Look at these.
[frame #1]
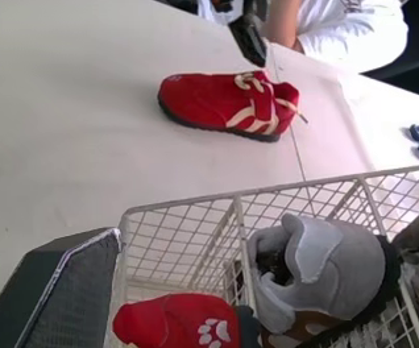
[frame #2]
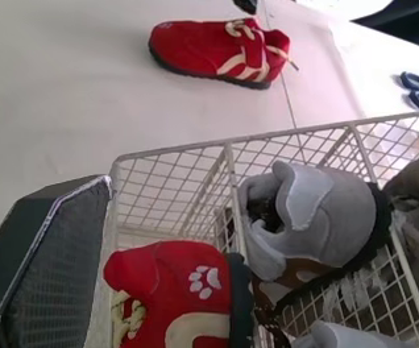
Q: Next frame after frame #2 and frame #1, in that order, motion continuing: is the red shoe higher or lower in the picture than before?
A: lower
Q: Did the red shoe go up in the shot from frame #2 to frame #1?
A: no
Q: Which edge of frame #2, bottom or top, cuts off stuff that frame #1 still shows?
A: top
